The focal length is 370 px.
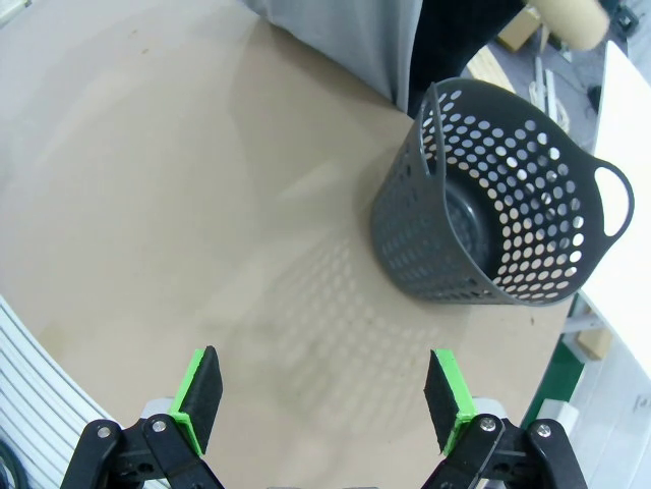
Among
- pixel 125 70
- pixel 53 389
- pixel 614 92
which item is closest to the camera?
pixel 53 389

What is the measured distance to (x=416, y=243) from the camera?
0.35m

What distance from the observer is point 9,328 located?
1.124ft

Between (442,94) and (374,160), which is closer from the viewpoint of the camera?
(442,94)

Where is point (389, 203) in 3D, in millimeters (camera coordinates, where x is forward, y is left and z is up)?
(388, -68, 55)

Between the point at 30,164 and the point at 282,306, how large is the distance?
1.373 feet

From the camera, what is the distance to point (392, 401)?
44.2 cm

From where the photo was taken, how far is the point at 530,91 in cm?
196.9

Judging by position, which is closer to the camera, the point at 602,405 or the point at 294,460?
the point at 294,460

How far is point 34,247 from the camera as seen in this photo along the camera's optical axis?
1.230 feet

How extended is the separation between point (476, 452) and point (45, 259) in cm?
49.9

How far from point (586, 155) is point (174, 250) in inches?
19.77

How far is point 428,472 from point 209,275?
0.39 m

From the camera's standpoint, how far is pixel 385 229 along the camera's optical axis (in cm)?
41.2

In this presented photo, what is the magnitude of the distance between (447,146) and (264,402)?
0.39 m

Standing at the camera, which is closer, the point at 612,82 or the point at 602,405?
the point at 612,82

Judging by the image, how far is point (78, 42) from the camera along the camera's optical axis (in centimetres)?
45.0

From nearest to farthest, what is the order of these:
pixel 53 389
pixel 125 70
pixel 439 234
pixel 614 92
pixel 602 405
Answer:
1. pixel 439 234
2. pixel 53 389
3. pixel 125 70
4. pixel 614 92
5. pixel 602 405

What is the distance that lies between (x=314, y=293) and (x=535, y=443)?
1.249 ft

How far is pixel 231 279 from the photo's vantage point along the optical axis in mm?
430

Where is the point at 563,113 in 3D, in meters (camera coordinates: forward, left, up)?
(1.995, -1.598, 0.950)

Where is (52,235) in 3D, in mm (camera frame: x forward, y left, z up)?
(385, 354, 25)

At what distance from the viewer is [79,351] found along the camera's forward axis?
36.5cm
